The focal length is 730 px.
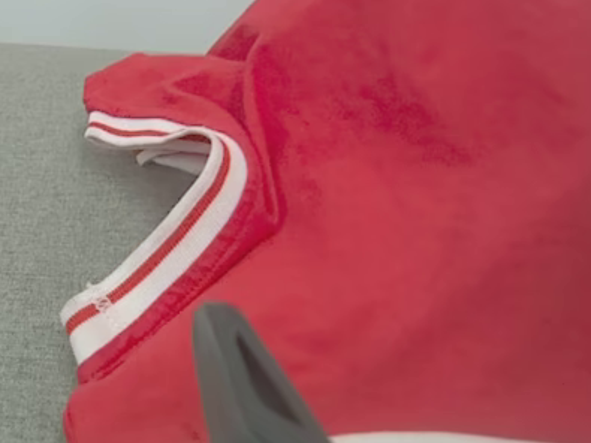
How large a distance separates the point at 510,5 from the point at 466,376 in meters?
0.124

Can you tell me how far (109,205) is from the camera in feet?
0.935

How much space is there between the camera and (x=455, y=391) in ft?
0.706

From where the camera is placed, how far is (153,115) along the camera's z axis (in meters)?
0.284

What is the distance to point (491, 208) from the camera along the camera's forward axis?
0.246m

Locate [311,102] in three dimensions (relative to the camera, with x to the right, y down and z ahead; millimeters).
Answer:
(4, -41, 277)

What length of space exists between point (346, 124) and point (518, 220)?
0.066m

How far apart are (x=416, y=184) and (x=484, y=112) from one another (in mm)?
30

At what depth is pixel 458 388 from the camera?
216 mm

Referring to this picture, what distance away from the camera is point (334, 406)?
202 mm

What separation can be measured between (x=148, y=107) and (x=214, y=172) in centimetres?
6.2

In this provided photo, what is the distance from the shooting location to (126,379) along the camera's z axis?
19.2cm

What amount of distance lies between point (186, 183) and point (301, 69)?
2.58 inches

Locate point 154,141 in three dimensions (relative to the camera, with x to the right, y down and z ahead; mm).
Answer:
(-51, -31, 279)

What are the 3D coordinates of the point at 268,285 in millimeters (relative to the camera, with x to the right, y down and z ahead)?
(-8, 19, 227)

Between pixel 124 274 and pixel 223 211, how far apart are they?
3.7cm

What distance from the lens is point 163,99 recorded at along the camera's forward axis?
11.38 inches

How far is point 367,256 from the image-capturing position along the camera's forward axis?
9.44 inches
